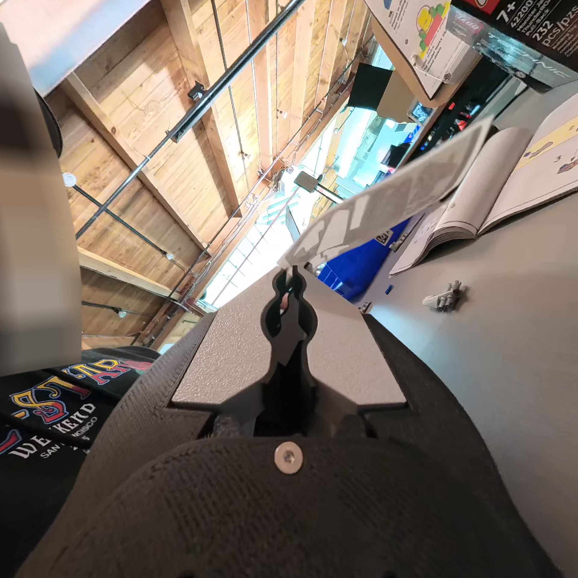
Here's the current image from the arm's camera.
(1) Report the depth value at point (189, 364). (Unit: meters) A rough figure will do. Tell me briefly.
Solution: It's about 0.07 metres away.
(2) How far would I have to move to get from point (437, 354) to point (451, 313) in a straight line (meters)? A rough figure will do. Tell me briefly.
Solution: I get 0.04 metres.
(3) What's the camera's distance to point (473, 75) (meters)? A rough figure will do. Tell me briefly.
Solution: Around 1.35 metres.
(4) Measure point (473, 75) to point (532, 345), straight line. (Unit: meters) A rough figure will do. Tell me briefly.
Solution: approx 1.96 metres
